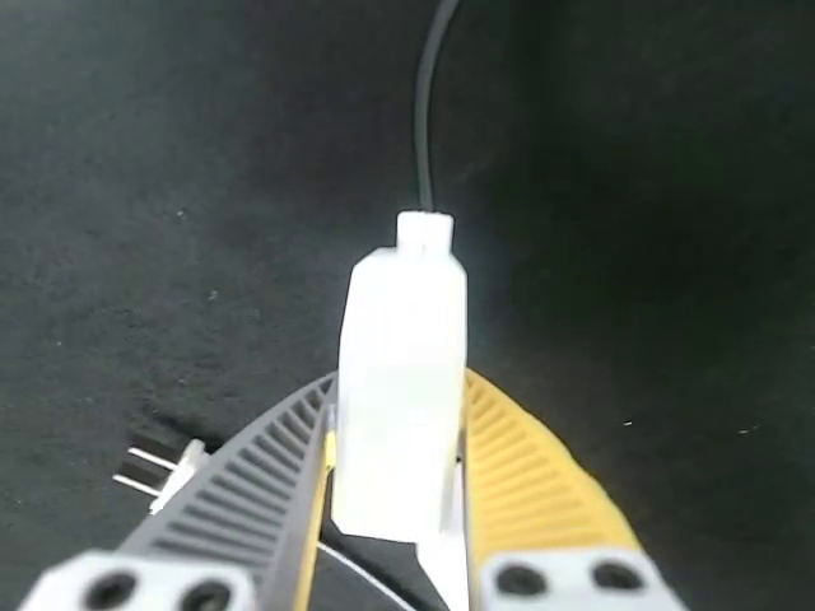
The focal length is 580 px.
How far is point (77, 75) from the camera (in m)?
0.132
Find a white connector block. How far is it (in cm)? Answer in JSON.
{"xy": [403, 340], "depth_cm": 9.6}
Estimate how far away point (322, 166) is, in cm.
13.9
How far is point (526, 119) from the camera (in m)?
0.133
